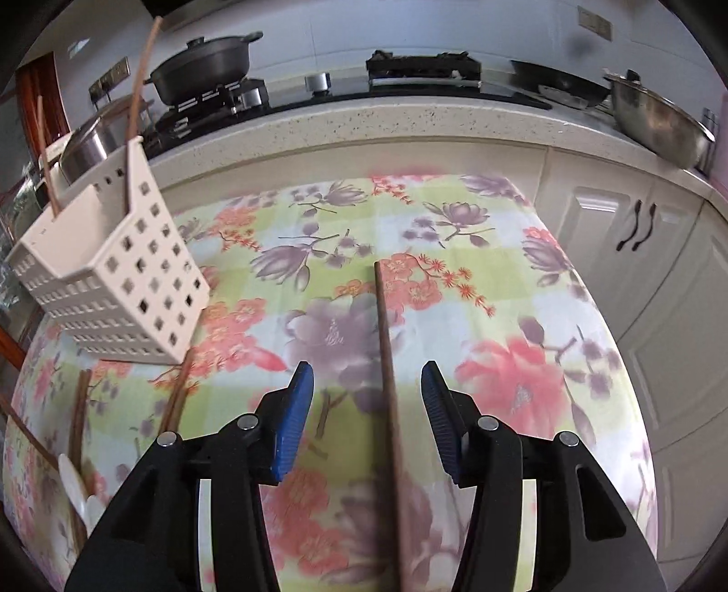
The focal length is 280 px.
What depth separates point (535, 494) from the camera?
100 mm

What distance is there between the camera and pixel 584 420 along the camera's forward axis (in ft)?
0.39

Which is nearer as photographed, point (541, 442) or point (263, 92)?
point (541, 442)

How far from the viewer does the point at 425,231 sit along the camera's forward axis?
24.4 centimetres

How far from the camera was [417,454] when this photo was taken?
0.13 metres

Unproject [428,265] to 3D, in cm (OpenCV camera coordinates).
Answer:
(4.9, -2.8, 21.5)

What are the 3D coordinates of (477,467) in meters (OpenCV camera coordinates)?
(0.032, 0.047, 0.065)

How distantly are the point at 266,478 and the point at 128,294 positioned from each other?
0.13 metres

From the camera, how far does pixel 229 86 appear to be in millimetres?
391

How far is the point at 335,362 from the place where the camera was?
0.17m

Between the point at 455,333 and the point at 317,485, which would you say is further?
the point at 455,333

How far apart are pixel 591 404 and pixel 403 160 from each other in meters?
0.31

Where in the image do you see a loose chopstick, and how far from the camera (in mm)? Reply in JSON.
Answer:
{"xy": [385, 346], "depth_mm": 172}

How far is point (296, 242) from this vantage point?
252 mm

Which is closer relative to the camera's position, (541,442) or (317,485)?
(541,442)

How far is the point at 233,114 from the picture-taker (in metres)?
0.39

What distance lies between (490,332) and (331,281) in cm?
12.2

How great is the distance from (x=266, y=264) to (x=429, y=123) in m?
0.23
